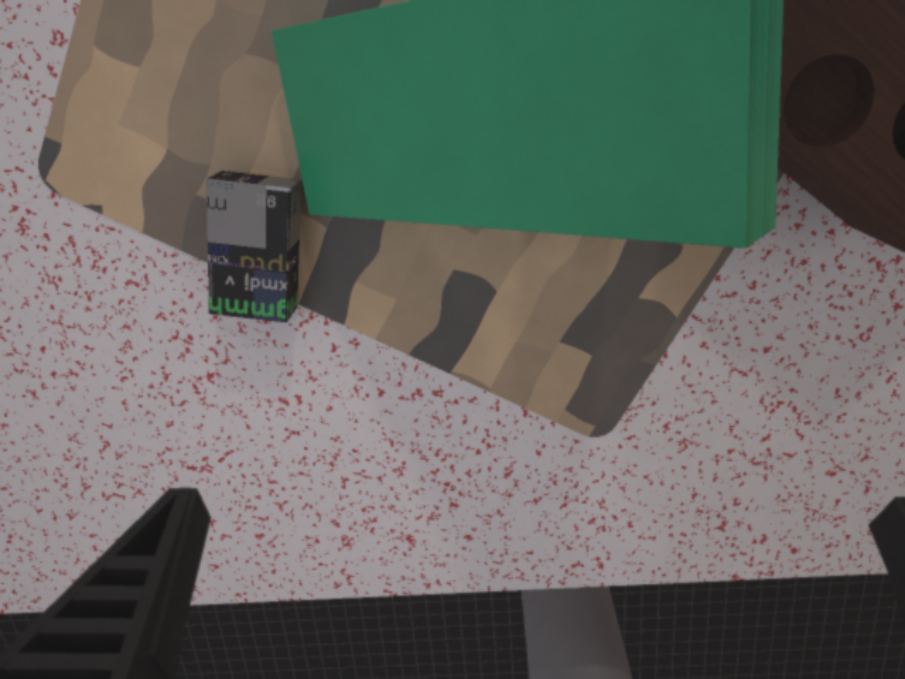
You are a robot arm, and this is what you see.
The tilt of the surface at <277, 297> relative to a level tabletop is 0 degrees.
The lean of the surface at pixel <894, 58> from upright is 90 degrees.
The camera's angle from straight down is 22 degrees.
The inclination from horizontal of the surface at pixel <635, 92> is 41 degrees.
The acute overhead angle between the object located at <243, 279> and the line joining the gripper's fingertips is 85 degrees.
